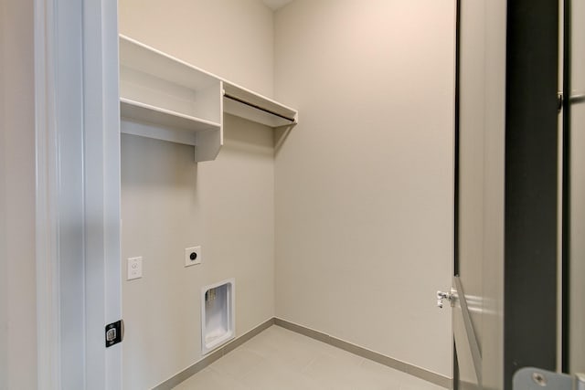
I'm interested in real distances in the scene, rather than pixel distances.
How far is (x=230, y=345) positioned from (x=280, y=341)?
420mm

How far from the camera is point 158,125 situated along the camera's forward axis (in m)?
1.53

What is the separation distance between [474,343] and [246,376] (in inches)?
66.5

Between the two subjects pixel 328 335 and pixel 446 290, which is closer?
pixel 446 290

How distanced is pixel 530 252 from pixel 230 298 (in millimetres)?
2074

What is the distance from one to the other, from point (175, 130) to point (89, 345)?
1.34 meters

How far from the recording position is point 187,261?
68.5 inches

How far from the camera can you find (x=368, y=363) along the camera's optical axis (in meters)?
1.87

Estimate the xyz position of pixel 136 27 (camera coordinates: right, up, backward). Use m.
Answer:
(-0.91, 0.98, -1.45)

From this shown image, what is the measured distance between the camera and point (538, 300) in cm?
27

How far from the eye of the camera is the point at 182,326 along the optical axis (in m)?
1.72

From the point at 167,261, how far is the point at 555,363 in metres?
1.77

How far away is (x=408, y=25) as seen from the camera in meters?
1.73

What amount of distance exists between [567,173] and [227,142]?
1966 mm

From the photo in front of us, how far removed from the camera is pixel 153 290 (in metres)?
1.56

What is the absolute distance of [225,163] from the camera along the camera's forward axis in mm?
1996

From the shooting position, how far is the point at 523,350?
28cm

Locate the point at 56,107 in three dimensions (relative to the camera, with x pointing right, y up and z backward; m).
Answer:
(-0.52, 0.19, -0.55)

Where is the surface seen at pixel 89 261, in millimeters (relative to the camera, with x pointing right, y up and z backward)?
(-477, -156, -582)

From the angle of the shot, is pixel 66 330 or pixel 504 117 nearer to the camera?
pixel 504 117

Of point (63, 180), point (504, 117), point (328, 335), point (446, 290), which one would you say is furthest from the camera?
point (328, 335)

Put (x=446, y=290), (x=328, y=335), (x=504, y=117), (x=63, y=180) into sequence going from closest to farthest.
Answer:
(x=504, y=117), (x=63, y=180), (x=446, y=290), (x=328, y=335)

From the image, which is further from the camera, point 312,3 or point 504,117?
point 312,3
